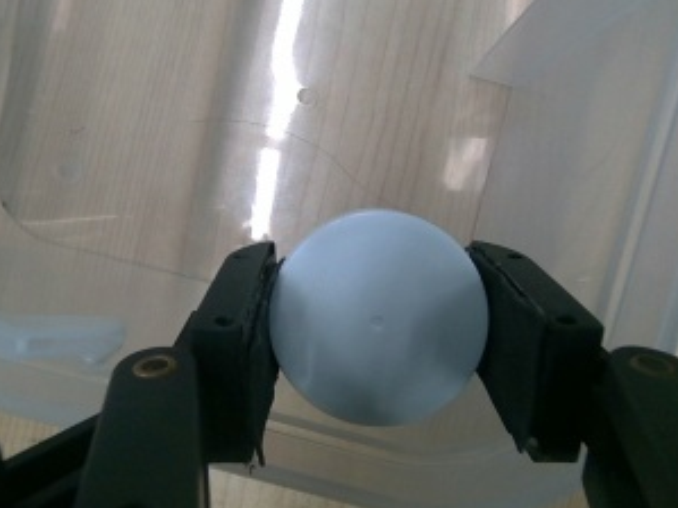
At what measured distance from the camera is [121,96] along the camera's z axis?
0.172m

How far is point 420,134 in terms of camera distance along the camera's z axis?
17.3 cm

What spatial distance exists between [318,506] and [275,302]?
0.131 meters

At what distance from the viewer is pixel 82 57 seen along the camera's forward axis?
171 mm

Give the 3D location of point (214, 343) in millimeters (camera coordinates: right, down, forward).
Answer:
(-18, 13, 71)

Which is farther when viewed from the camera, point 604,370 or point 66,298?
point 66,298

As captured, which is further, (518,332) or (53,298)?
(53,298)

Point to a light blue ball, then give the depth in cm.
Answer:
[379,316], 8.1 cm

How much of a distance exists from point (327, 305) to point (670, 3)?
0.170 metres

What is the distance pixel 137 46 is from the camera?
0.170 meters

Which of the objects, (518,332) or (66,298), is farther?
(66,298)

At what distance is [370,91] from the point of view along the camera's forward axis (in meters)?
0.171

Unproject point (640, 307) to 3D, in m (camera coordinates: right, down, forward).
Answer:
(0.107, 0.019, 0.177)

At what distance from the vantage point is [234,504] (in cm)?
18.6

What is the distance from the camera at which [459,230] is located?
6.96 inches

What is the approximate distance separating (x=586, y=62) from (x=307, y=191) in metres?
0.105

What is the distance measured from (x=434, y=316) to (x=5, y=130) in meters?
0.173

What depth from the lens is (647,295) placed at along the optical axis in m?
0.177
